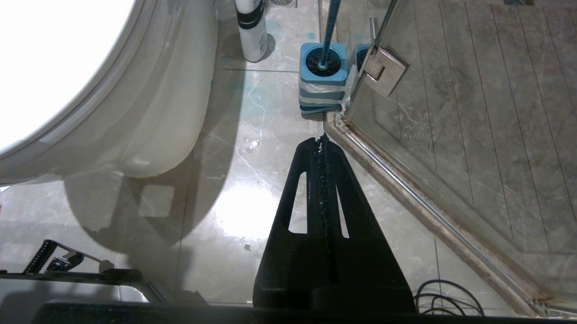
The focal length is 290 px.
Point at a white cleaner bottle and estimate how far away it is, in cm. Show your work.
Location: (252, 31)
Edge pixels: (239, 31), (266, 29)
Size in pixels = sqrt((266 - 239)^2 + (31 - 29)^2) = 27 px
Physical size ≈ 6.9 cm
Distance from the camera = focal length * physical size / size in pixels = 290 * 6.9 / 27 = 74.1 cm
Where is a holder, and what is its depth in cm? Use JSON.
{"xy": [322, 67], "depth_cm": 62.1}
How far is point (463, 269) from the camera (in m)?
0.627
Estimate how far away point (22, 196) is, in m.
0.686
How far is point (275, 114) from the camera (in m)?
0.759
